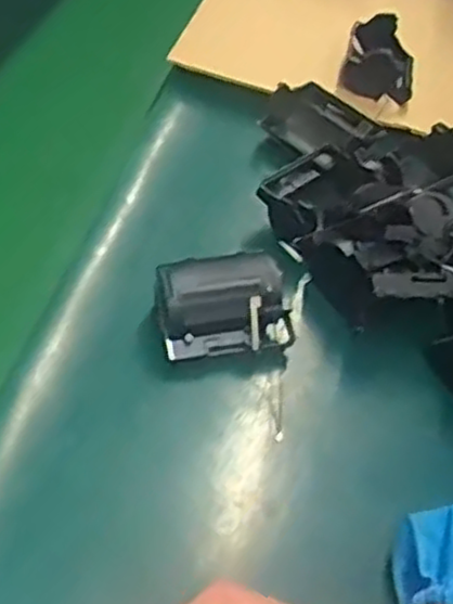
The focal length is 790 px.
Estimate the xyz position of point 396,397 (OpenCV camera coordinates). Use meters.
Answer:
(0.092, 0.052, 0.446)

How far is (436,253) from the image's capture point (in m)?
0.445

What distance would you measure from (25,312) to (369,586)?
227 millimetres

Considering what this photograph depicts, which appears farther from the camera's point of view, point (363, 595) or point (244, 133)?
point (244, 133)

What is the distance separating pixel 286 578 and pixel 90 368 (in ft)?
0.459

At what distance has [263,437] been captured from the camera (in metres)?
0.413

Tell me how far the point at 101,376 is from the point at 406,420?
165 mm

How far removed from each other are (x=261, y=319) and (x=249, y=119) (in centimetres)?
18.2

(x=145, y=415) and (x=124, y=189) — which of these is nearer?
(x=145, y=415)

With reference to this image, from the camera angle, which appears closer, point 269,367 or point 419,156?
point 269,367

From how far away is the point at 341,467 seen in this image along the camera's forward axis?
0.418 m

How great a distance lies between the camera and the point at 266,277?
422mm

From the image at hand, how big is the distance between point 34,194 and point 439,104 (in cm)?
57.6

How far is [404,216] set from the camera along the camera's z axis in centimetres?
43.2

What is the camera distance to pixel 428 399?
0.445m

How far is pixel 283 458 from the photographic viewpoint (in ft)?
1.359

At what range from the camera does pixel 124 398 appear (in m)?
0.415

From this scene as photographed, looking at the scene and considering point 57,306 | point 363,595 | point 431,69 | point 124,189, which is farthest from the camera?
point 431,69

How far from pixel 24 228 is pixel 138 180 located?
7.8cm

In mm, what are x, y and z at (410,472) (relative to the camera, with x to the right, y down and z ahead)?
(93, 86, 420)

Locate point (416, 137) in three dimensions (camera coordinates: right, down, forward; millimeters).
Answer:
(134, -116, 559)

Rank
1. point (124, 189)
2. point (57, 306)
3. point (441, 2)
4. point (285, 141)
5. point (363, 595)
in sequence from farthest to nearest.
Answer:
point (441, 2)
point (285, 141)
point (124, 189)
point (57, 306)
point (363, 595)

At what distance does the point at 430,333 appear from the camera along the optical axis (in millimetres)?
468
